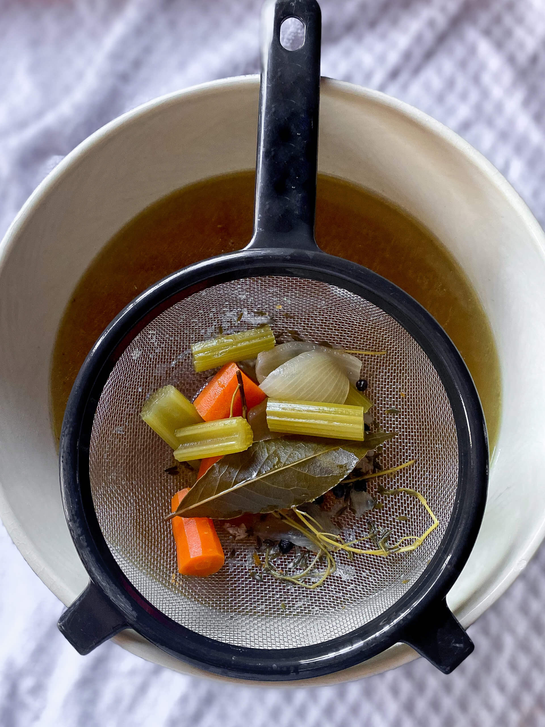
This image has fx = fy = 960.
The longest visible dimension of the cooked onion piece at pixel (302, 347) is 4.6 cm.
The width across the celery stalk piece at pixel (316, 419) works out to 1.4 cm.
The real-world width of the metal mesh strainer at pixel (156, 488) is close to 16.2 cm.
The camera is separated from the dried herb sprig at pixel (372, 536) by 42.5 cm.
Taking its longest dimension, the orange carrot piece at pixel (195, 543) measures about 3.8 cm.
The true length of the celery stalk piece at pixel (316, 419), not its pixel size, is 4.0 cm.
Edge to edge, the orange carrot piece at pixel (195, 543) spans 1.9 cm.
